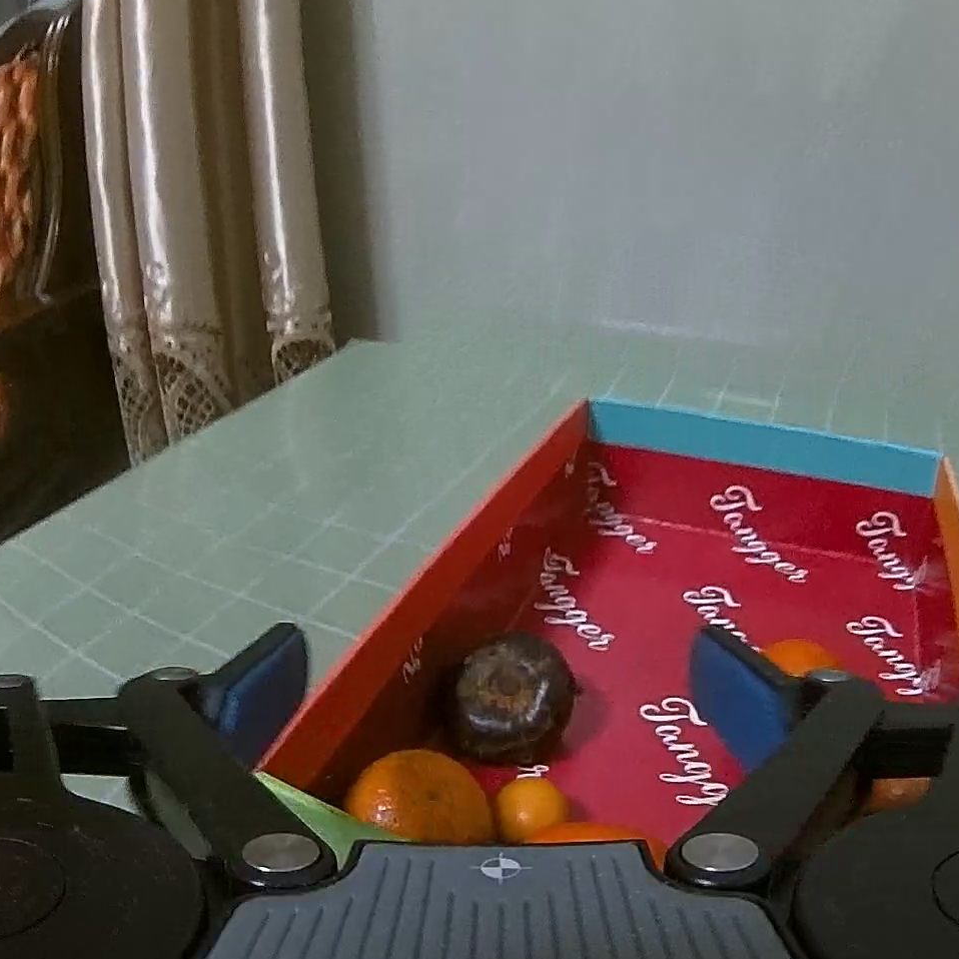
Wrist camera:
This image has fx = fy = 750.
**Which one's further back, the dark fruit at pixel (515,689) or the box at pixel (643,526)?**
The box is deeper.

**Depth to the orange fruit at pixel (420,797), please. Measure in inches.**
7 inches or so.

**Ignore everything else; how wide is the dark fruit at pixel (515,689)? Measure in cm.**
About 4 centimeters, judging by the image.

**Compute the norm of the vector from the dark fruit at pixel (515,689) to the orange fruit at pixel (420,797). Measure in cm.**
6 centimeters or so.

